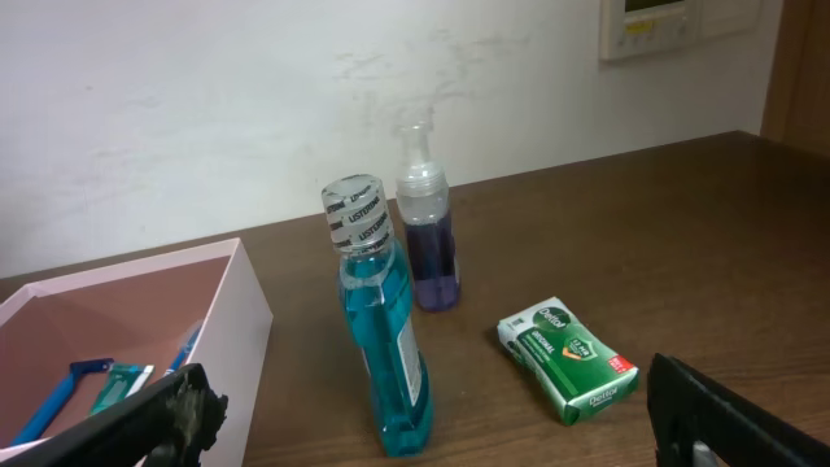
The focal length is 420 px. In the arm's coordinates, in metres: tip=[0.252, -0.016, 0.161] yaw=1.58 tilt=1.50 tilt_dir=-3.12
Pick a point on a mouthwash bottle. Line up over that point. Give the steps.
Mouthwash bottle: pixel (372, 278)
Going straight down, the gripper lands: below the picture
Error right in the picture ~ -0.027 m
Error up in the picture ~ 0.109 m
Picture right, in the arm's axes = (cos(yaw), sin(yaw)) = (cos(1.58), sin(1.58)) = (-0.009, 1.000)
Picture up, in the arm's axes = (-sin(yaw), cos(yaw)) = (-1.000, -0.009)
Move = error right * picture right + error up * picture up = -0.027 * (-0.009, 1.000) + 0.109 * (-1.000, -0.009) = (-0.109, -0.028) m
Goal = tip + move = (0.252, -0.016) + (-0.109, -0.028) = (0.143, -0.044) m
Length of the move = sqrt((-0.109)**2 + (-0.028)**2) = 0.113 m
Lined up before the move (within 0.02 m)? 0.113 >= 0.02, so no
